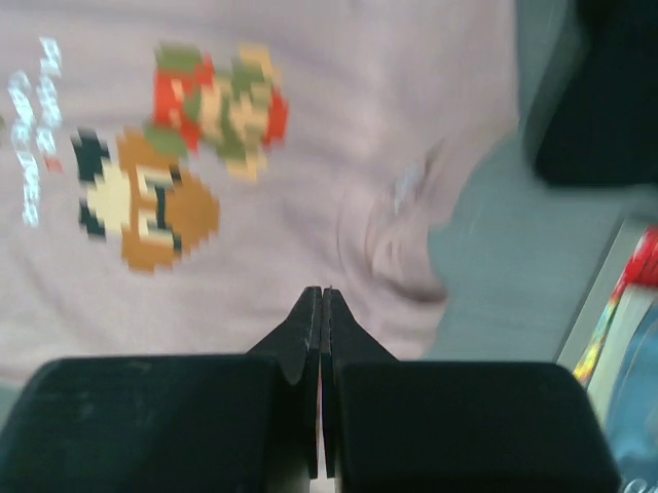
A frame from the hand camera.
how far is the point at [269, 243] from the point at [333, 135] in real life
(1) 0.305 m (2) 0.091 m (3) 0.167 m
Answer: 2
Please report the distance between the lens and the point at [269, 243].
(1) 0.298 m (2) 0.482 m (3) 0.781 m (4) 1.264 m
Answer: 1
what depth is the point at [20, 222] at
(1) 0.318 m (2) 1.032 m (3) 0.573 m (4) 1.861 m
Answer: 1
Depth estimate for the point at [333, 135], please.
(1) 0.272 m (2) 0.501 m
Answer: 1
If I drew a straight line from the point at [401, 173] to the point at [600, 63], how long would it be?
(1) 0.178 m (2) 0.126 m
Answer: 2
